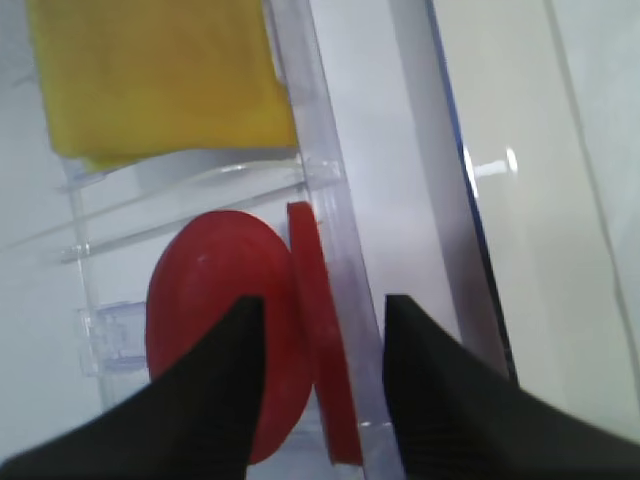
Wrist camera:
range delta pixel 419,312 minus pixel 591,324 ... -5.3 cm.
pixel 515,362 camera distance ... 17.0 cm.
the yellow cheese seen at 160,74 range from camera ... 16.8 cm.
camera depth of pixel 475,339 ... 18.0 cm.
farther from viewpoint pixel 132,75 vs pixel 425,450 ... Pixel 132,75.
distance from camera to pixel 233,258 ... 17.3 cm.
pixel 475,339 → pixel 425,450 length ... 10.4 cm.
